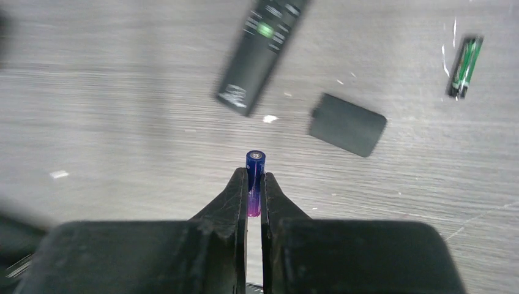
Would you say the purple battery at [254, 162] or the green battery at [472, 42] is farther from the camera? Reply in plain English. -> Comparing how far the purple battery at [254, 162] and the green battery at [472, 42] are from the camera, the farther is the green battery.
Along whichever side is longest, how long is the green battery at [472, 42]? Round it. Reply in plain English. -> Judging from the image, the green battery at [472, 42] is about 4 cm long.
